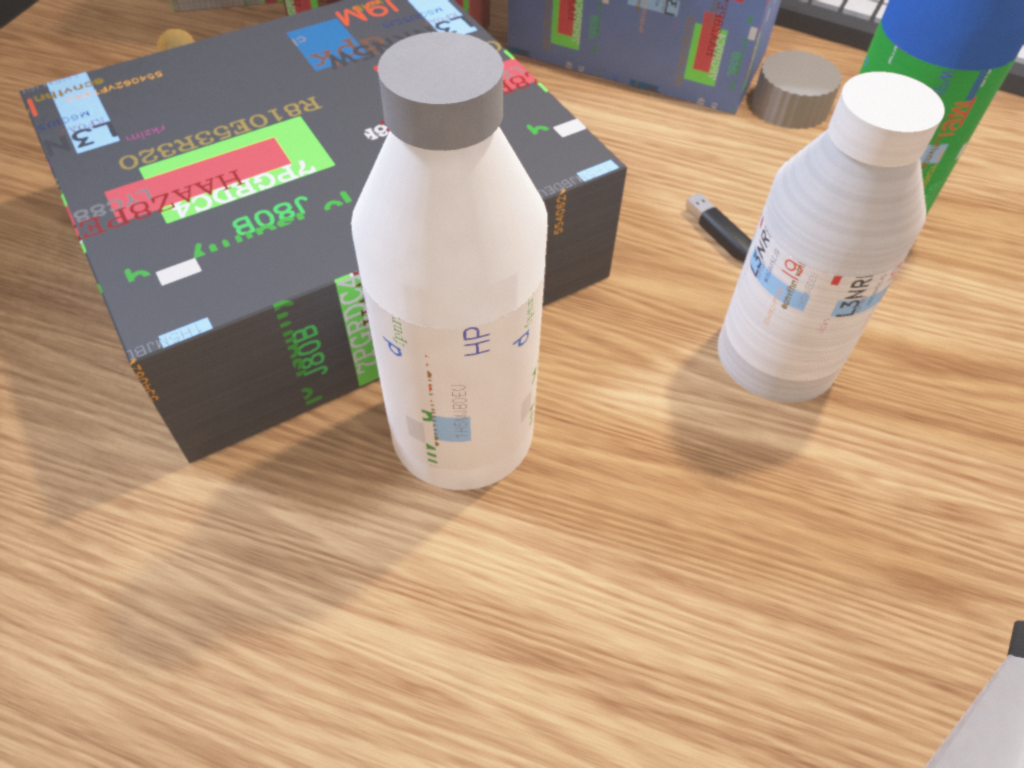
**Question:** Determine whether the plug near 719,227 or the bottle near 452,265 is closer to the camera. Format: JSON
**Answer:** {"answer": "bottle"}

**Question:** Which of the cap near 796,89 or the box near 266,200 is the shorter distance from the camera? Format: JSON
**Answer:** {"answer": "box"}

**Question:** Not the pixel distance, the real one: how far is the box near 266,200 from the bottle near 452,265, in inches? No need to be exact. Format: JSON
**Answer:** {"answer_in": 5}

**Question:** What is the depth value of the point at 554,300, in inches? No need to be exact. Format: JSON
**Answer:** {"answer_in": 14}

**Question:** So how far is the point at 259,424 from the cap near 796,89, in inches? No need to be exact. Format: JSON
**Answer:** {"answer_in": 13}

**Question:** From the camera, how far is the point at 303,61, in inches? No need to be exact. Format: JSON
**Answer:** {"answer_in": 14}

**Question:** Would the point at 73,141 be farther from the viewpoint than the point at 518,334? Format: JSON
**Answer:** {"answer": true}

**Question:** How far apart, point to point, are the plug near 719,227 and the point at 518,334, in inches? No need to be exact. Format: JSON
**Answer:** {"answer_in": 7}

